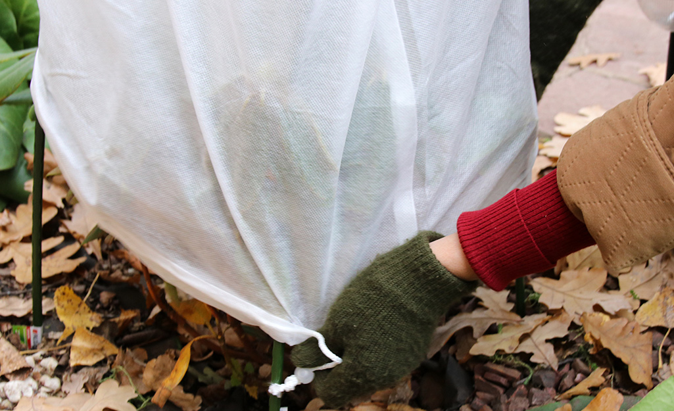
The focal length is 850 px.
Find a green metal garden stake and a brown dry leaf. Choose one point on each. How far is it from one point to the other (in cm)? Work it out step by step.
Green metal garden stake: pixel (37, 223), depth ≈ 102.2 cm
Brown dry leaf: pixel (577, 292), depth ≈ 106.2 cm
Difference in the image plane ≈ 67.0 cm
Depth difference = 106.2 - 102.2 = 4.0 cm
Total distance = sqrt(difference in the image plane^2 + depth difference^2) = sqrt(67.0^2 + 4.0^2) = 67.1 cm
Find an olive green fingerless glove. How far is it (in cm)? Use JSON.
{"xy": [382, 321], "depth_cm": 84.3}
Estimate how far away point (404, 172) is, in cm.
85.1
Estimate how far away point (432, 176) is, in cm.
87.8
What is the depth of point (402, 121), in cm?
82.8
